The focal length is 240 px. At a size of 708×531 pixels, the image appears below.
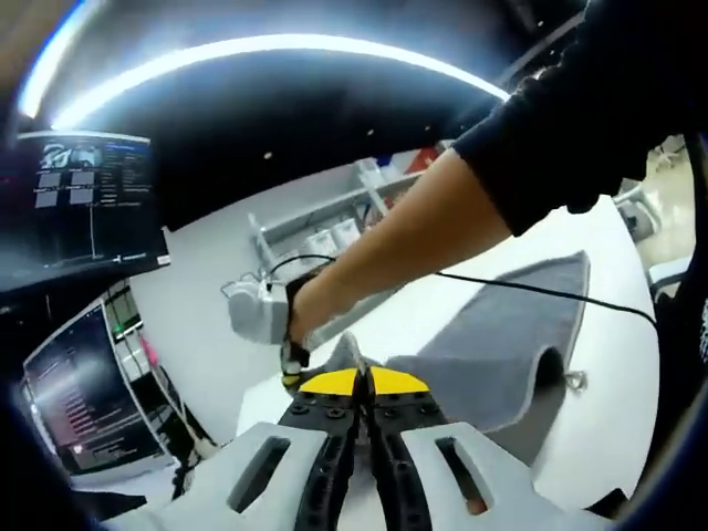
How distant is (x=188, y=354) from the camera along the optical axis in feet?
6.25

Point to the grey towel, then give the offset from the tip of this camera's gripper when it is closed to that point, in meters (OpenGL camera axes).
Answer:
[503,343], offset (0.236, -0.075, -0.183)

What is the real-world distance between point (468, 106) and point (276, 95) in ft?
13.15

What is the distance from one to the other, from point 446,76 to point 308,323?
4140mm

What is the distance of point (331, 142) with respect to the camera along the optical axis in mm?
2991

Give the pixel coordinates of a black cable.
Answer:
[531, 288]

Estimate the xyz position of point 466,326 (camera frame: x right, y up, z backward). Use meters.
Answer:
(0.228, -0.131, -0.445)

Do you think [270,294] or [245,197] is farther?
[245,197]

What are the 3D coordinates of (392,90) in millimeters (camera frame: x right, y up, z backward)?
(474, 2405, -2559)

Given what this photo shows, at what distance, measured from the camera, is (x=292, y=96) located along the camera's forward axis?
6.444 ft

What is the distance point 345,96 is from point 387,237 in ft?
9.62

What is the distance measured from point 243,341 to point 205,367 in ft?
1.88

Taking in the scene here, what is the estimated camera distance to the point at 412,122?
11.527ft

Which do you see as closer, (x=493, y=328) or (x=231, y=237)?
(x=493, y=328)

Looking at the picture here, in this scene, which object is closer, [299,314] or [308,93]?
[299,314]

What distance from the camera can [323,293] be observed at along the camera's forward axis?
26.8 cm

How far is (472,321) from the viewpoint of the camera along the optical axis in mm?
445

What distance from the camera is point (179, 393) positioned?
5.469 feet

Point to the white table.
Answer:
[614, 426]

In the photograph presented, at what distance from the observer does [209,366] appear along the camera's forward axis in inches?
78.76
